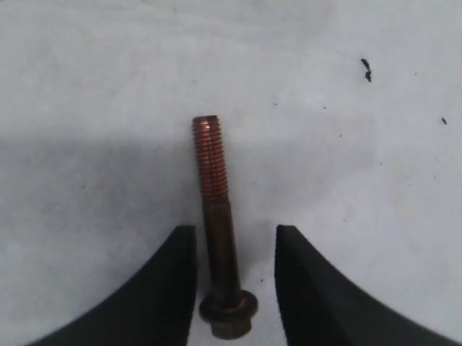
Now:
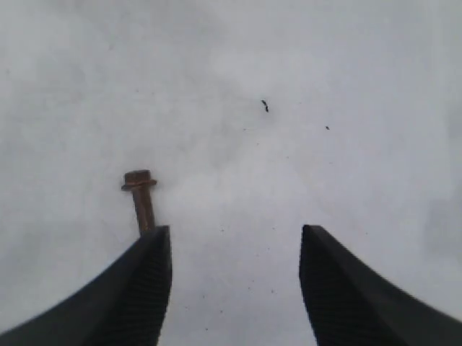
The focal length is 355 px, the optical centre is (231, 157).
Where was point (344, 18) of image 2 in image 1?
out of view
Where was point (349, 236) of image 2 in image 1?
[434, 297]
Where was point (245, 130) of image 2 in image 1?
[330, 108]
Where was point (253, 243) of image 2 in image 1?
hidden
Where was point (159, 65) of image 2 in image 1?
out of view
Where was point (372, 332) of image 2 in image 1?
on the gripper
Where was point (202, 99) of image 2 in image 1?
[272, 34]
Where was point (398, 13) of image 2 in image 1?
out of view
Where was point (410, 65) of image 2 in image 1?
out of view
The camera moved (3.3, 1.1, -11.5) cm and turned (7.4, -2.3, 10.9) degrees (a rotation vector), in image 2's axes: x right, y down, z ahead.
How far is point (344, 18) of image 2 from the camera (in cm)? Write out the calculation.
Match in image 1: out of view, so can't triangulate
Depth ≈ 30.9 cm
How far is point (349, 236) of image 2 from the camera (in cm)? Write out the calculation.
Match in image 1: (434, 297)
Lens distortion: small
With the camera's turn undone = (434, 297) rotated by (-7.4, 2.3, -10.9) degrees = (495, 310)
Parallax in x = 495 − 349 = 146 px
Pixels from centre = 495 − 231 = 264 px
Depth = (focal length × move right − pixels from centre × move ahead) / parallax = (355 × 3.3 − 264 × (-11.5)) / 146 = (1171.5 − (-3036)) / 146 = 4207.5 / 146 = 28.8 cm
